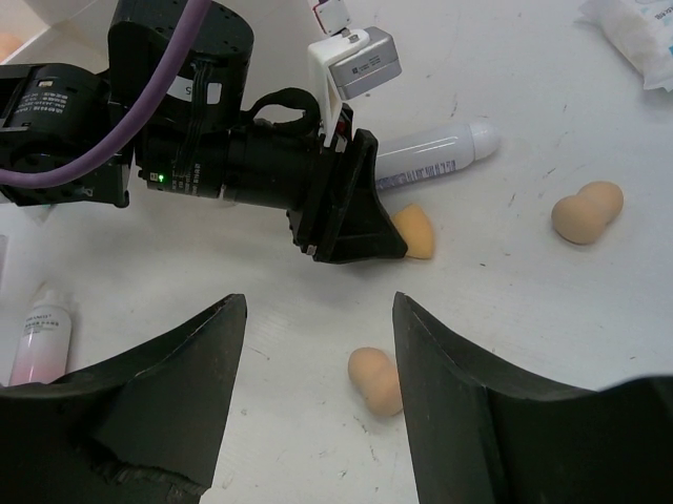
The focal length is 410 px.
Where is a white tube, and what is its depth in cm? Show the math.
Location: (435, 152)
Endpoints: (430, 130), (441, 175)
Size in pixels = √((441 − 430)² + (175 − 130)²) = 46 px
Physical size ≈ 4.3 cm
Depth = focal length × physical size ÷ size in pixels = 410 × 4.3 ÷ 46 = 38.3 cm
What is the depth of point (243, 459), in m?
0.327
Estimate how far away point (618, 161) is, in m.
0.349
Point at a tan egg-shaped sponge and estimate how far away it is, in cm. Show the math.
Location: (412, 223)
Endpoints: (405, 208), (426, 258)
Size in pixels = √((426 − 405)² + (258 − 208)²) = 54 px
Physical size ≈ 4.7 cm
Depth = focal length × physical size ÷ size in pixels = 410 × 4.7 ÷ 54 = 35.7 cm
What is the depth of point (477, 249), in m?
0.351
